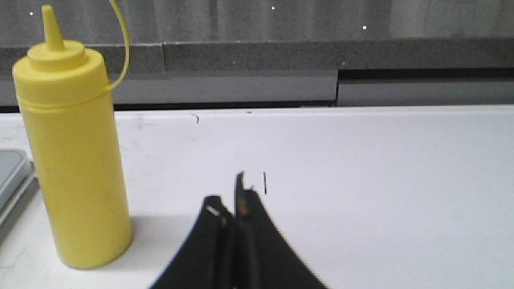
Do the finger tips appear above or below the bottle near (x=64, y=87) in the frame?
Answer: The finger tips appear below the bottle near (x=64, y=87) in the frame.
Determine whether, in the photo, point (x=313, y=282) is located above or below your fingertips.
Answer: In the photo, point (x=313, y=282) is below the fingertips.
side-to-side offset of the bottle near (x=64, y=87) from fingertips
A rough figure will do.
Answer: With respect to the gripper tips, the lateral displacement of the bottle near (x=64, y=87) is 11 centimeters to the left.
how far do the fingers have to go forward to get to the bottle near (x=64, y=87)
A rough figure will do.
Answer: Looking down the gripper's axis, the fingertips are behind the bottle near (x=64, y=87) by 19 centimeters.
